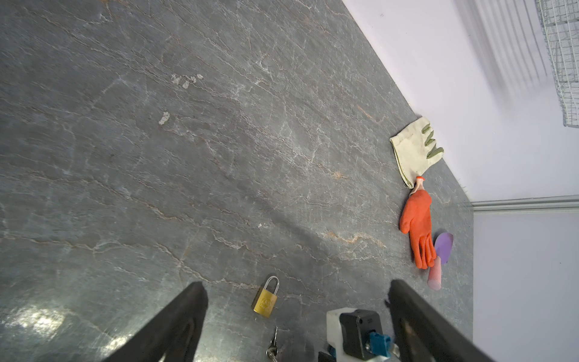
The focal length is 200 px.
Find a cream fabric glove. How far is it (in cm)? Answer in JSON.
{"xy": [417, 154], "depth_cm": 55.3}
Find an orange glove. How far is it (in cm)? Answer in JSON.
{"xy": [415, 220], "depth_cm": 47.9}
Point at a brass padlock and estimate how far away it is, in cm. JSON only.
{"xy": [264, 302], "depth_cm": 24.8}
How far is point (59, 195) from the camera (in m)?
0.171
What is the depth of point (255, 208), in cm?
27.0
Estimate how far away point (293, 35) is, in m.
0.362
